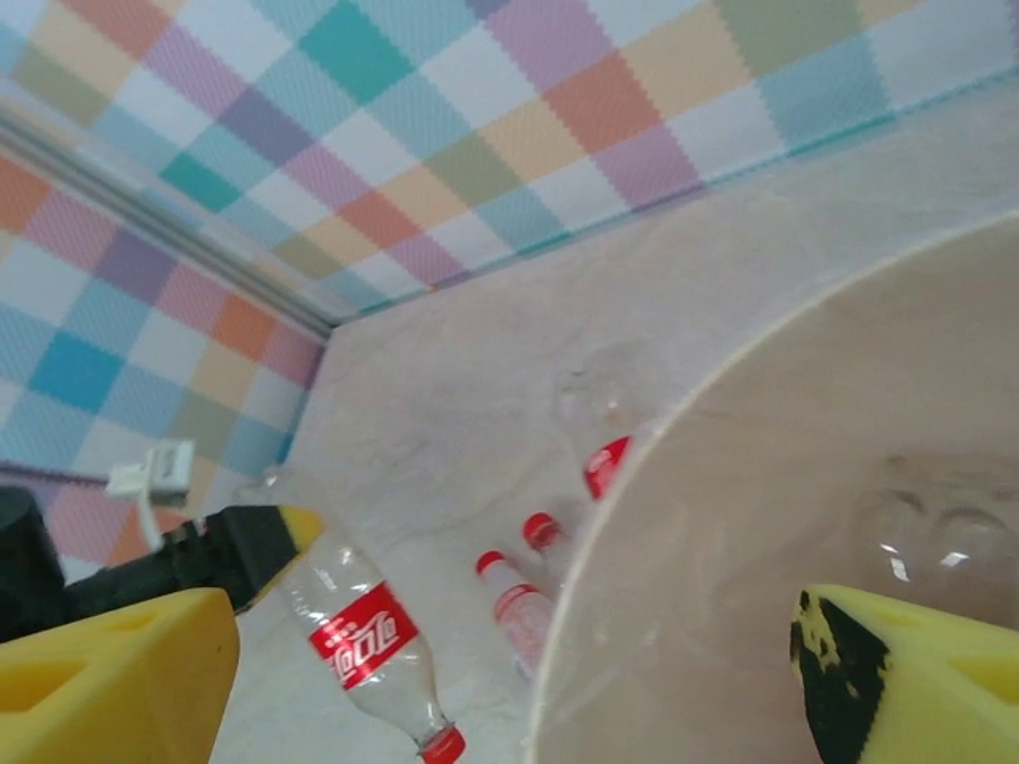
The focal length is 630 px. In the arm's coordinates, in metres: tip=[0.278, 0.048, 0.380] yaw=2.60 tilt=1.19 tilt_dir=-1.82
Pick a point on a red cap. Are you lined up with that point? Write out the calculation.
Red cap: at (543, 526)
Where the gripper would land, going straight down: below the image
Offset right in the image ≈ -0.216 m
Offset up in the image ≈ 0.191 m
Image right, in the arm's axes = (cos(yaw), sin(yaw)) = (cos(2.60), sin(2.60)) = (-0.857, 0.516)
Image up, in the arm's axes = (-sin(yaw), cos(yaw)) = (-0.516, -0.857)
Move = offset right × image right + offset up × image up = -0.216 × (-0.857, 0.516) + 0.191 × (-0.516, -0.857) = (0.087, -0.275) m
Target = tip + move = (0.278, 0.048) + (0.087, -0.275) = (0.365, -0.227) m
Distance to move = √(0.087² + (-0.275)²) = 0.288 m
Lined up (within 0.02 m)? 0.288 ≥ 0.02, so no
